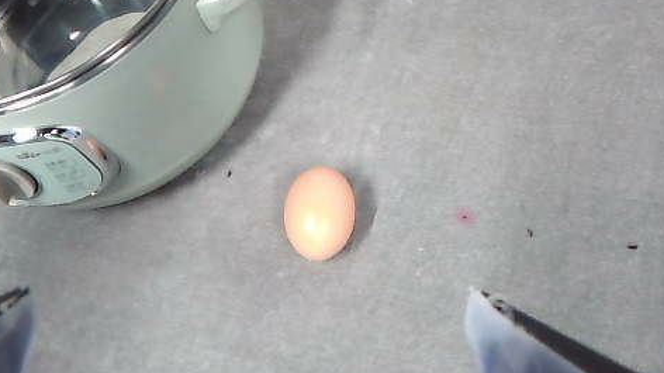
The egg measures 43 mm across.
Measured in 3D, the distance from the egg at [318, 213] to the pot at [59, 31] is 255 mm.
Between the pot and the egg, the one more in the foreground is the egg.
